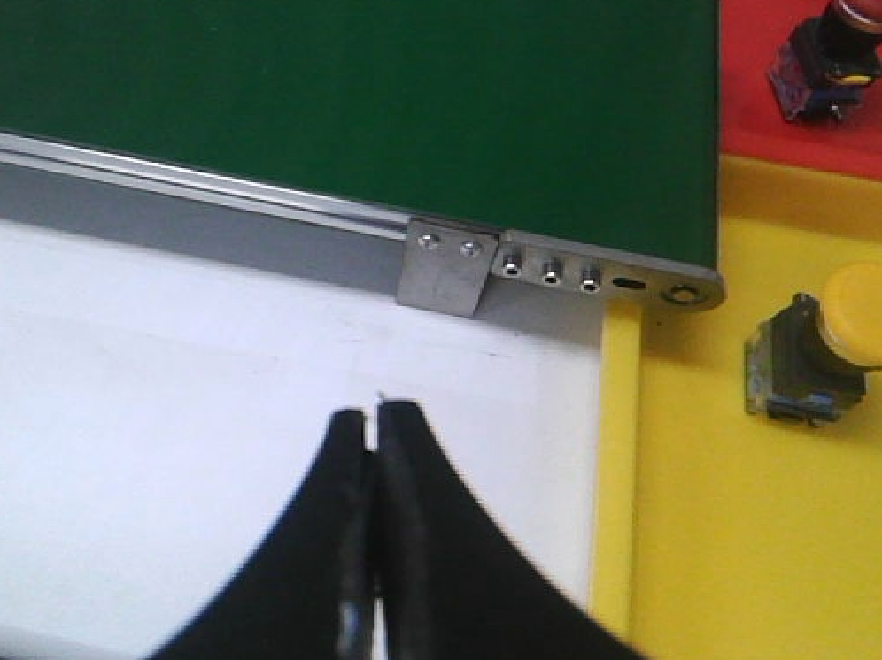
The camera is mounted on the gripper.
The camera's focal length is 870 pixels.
**Question:** How far do I need to slide sideways to line up with the red button at 852,18?
**Answer:** Right 20.1 centimetres

**Question:** What is the current distance between the fingertips and the yellow button at 843,338?
**Answer:** 23.4 centimetres

**Question:** I need to point straight at the yellow tray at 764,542. How much left/right, how much up/down?
**Answer:** Right 14.4 centimetres, down 15.2 centimetres

